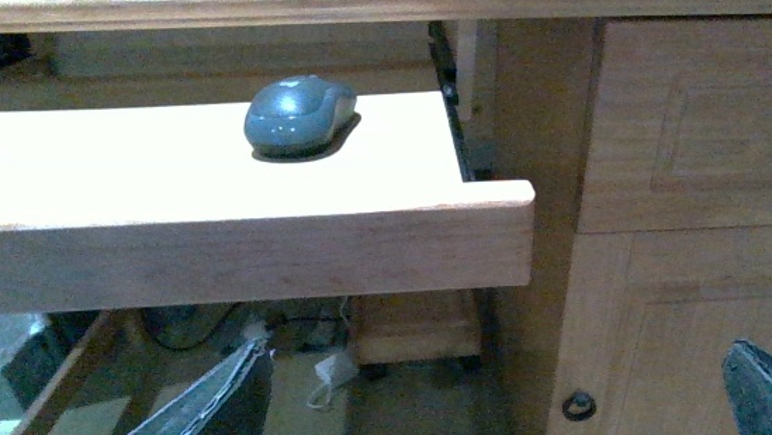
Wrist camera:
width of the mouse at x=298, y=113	0.069 m.
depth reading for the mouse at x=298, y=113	0.329 m.
